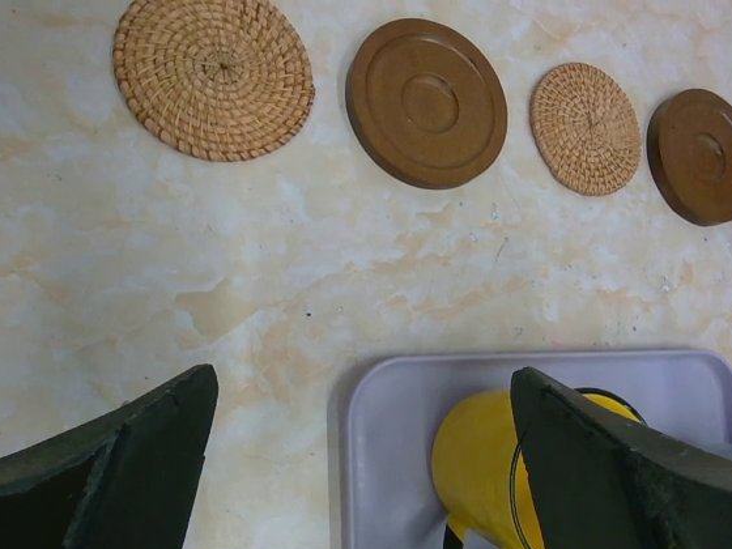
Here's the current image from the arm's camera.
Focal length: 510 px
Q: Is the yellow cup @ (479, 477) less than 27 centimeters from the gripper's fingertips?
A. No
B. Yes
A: B
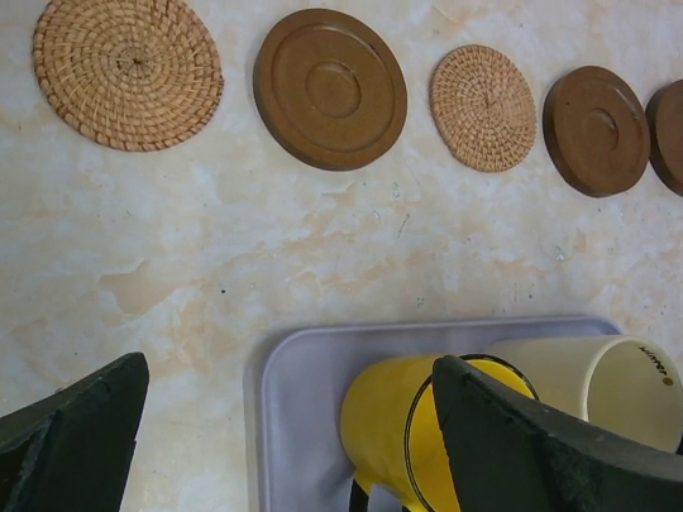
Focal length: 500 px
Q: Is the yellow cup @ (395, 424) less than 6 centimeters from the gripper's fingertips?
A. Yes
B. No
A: B
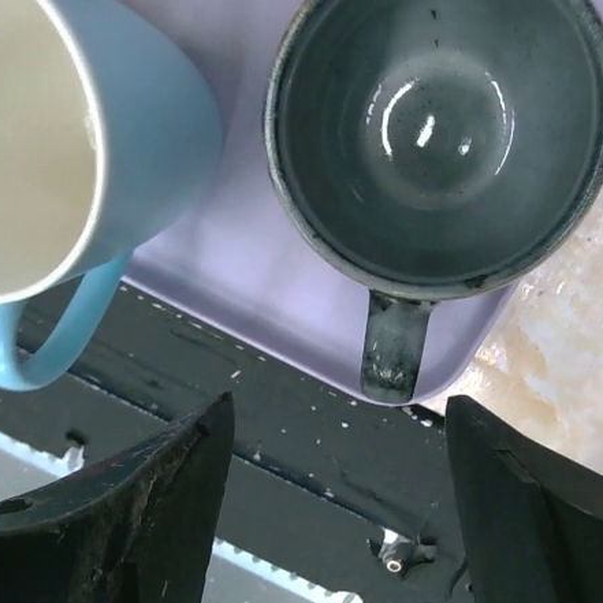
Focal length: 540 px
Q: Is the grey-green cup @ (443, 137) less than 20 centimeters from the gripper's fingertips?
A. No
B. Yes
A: B
